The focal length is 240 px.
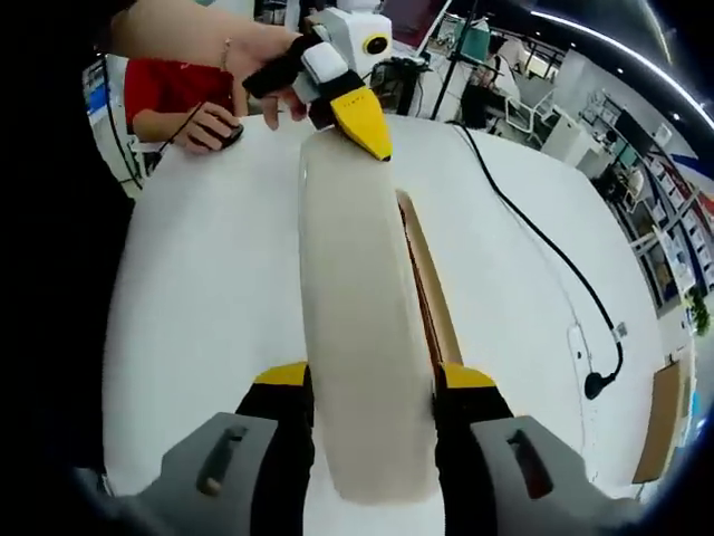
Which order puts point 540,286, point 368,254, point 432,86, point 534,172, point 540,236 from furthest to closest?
point 432,86, point 534,172, point 540,236, point 540,286, point 368,254

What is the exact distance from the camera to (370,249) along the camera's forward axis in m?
0.107

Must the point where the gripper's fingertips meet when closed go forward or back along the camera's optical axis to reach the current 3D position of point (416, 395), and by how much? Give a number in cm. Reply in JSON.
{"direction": "back", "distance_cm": 4.2}

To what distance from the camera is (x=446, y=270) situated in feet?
0.735

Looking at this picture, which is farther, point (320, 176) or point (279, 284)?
point (279, 284)

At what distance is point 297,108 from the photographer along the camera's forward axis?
180 mm

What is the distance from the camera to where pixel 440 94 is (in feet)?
4.501

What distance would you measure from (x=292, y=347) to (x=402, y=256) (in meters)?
0.116

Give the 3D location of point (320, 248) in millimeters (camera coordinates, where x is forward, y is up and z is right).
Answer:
(110, 6, -23)

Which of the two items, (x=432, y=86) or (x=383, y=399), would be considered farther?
(x=432, y=86)

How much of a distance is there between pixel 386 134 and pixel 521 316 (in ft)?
0.716

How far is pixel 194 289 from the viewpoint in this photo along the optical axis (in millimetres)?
172

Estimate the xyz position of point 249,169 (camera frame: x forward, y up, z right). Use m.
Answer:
(0.263, 0.119, -0.157)

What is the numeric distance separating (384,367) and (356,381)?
0.043ft

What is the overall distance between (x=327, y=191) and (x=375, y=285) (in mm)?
59

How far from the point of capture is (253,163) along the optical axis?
27.0 centimetres

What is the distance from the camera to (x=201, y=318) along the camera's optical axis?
160mm

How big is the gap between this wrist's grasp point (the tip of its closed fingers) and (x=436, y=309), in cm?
7.4

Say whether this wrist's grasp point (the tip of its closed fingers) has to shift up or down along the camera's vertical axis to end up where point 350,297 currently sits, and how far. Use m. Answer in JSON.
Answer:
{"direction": "up", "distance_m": 0.040}

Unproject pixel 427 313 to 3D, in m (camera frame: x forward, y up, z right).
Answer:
(0.187, -0.043, 0.048)

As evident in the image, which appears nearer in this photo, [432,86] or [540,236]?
[540,236]

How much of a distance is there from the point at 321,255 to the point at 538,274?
27.3 centimetres

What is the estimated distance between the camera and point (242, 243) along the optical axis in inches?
8.07

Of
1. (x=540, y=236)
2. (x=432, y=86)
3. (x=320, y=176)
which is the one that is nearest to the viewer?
(x=320, y=176)

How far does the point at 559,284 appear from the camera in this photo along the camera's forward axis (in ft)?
0.797

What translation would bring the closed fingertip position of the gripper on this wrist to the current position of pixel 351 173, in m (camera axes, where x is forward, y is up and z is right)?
(0.001, 0.105, -0.021)

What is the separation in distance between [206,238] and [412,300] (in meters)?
0.216
